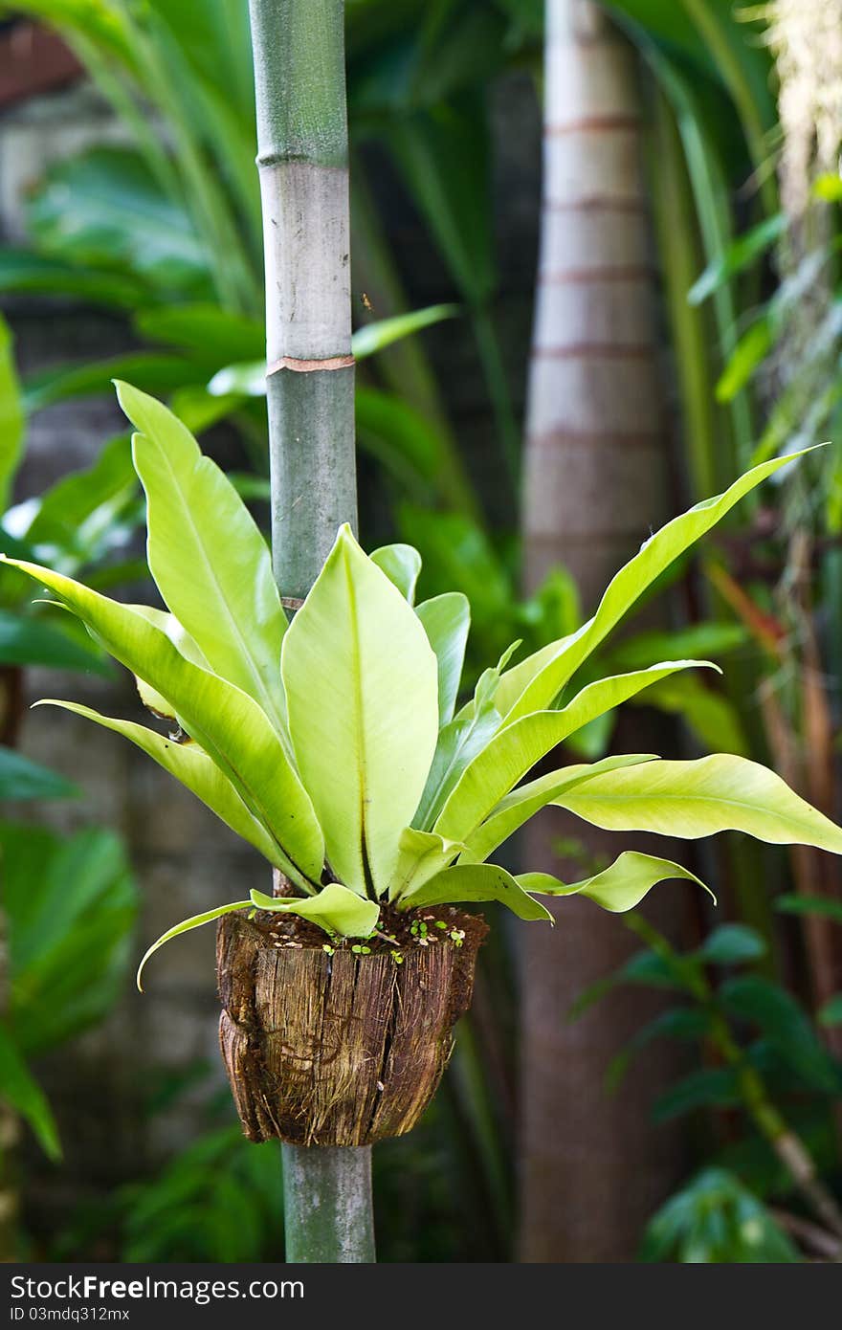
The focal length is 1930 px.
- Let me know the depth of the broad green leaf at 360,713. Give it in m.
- 1.36 meters
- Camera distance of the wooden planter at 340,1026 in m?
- 1.38 meters
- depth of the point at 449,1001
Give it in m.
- 1.43 meters
